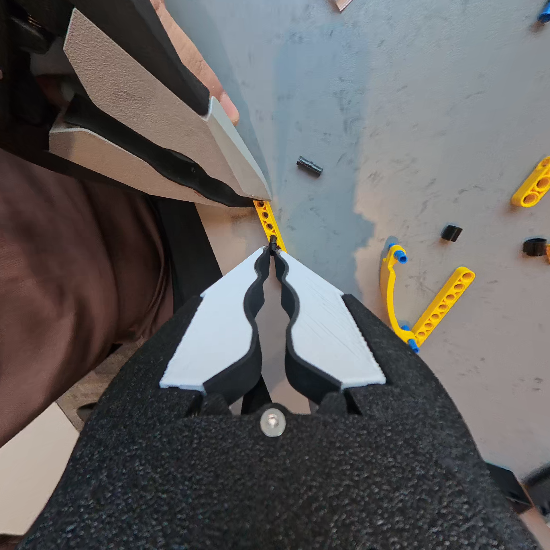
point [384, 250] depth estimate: 15.2 centimetres.
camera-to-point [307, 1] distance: 11.3 centimetres.
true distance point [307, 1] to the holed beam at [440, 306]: 18.7 centimetres.
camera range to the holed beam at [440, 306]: 15.5 centimetres.
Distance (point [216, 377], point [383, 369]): 4.8 centimetres.
